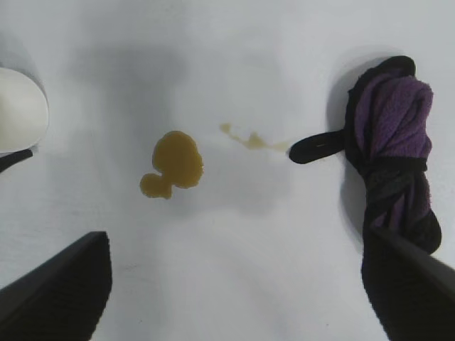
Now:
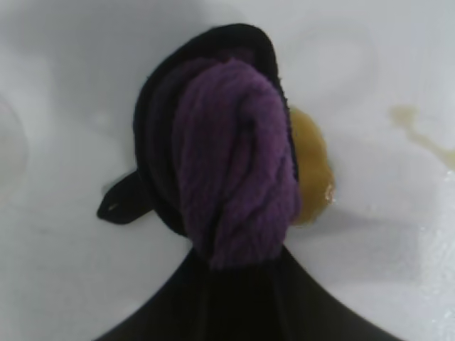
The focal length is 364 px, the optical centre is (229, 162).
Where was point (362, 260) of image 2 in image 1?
[225, 200]
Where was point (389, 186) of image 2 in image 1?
[232, 161]
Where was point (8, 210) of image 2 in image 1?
[45, 207]
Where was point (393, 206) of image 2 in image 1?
[235, 170]
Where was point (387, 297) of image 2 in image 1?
[239, 217]
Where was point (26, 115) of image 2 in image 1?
[49, 155]
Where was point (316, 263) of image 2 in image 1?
[203, 206]
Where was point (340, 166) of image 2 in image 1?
[208, 155]
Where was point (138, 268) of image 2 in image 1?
[115, 226]
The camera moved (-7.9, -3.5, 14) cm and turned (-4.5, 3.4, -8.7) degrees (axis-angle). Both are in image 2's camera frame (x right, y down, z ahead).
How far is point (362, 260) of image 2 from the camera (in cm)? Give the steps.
Same point in image 1: (225, 200)
Lens distortion: small
Corrected for the turn = (225, 200) rotated by (4.5, -3.4, 8.7) degrees = (200, 169)
Shift in x = 200 − 362 = -162 px
Pixels from centre = 200 − 229 = -29 px
Depth = (focal length × move right − pixels from centre × move ahead) ÷ shift = (364 × (-7.9) − (-29) × 14) ÷ (-162) = (-2875.6 − (-406)) ÷ (-162) = -2469.6 ÷ (-162) = 15.2 cm
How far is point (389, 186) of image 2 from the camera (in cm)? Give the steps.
Same point in image 1: (232, 161)
Lens distortion: small
Corrected for the turn = (232, 161) rotated by (4.5, -3.4, 8.7) degrees = (213, 131)
Shift in x = 213 − 389 = -176 px
Pixels from centre = 213 − 229 = -16 px
Depth = (focal length × move right − pixels from centre × move ahead) ÷ shift = (364 × (-7.9) − (-16) × 14) ÷ (-176) = (-2875.6 − (-224)) ÷ (-176) = -2651.6 ÷ (-176) = 15.1 cm
